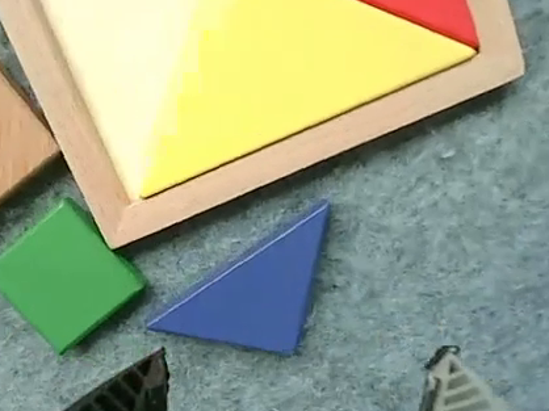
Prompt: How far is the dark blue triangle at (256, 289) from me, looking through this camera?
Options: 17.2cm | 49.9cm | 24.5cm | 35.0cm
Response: 17.2cm

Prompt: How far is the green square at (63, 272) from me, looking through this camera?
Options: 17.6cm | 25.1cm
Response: 17.6cm

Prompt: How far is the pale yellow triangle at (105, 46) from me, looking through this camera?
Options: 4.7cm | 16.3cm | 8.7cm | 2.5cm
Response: 16.3cm

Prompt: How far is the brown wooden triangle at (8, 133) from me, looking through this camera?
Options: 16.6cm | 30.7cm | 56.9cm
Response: 16.6cm

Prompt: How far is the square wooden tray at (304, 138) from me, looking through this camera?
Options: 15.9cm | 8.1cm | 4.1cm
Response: 15.9cm

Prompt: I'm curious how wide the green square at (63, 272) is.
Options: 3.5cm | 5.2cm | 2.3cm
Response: 3.5cm

